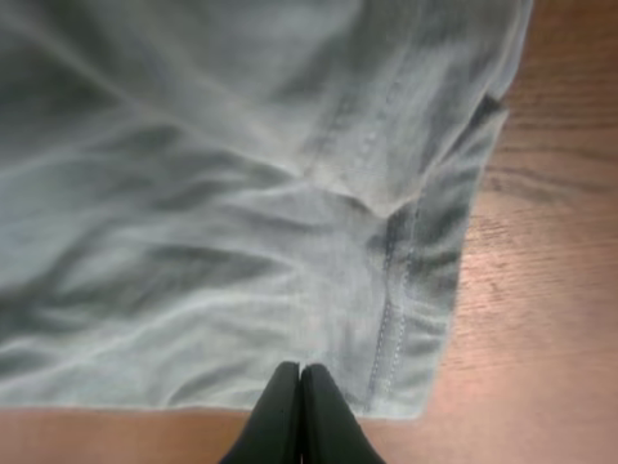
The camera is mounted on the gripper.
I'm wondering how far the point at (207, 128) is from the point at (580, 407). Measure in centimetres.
Looks like 19.8 cm.
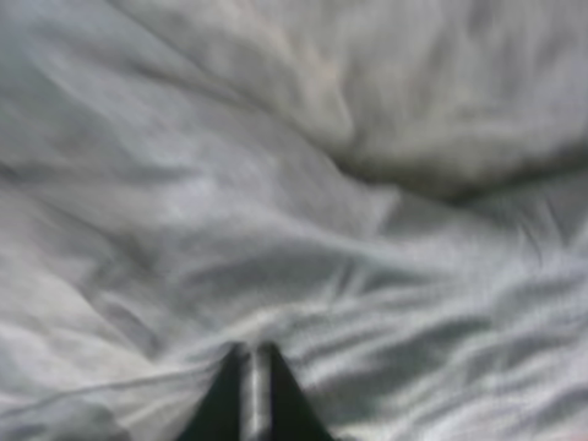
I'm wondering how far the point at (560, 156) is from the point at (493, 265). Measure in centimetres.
Looks like 5.2 cm.
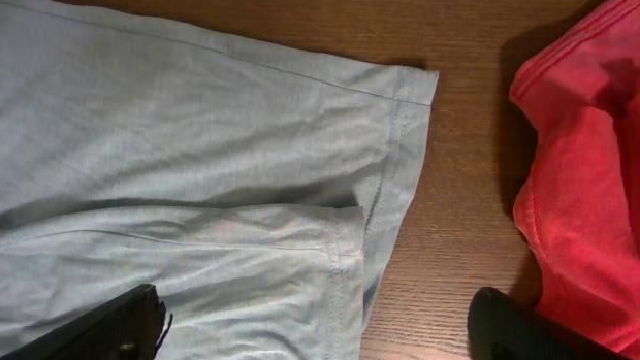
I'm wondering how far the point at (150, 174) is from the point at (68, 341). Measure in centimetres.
Looks like 15.9 cm.
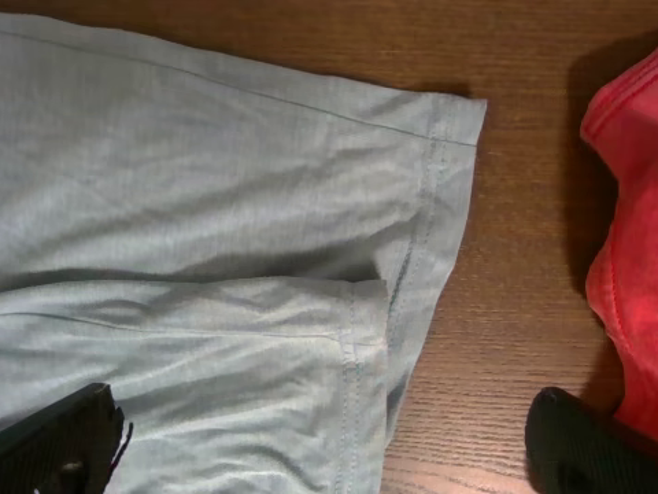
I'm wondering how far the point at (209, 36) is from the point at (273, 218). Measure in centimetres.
Looks like 8.8 cm.
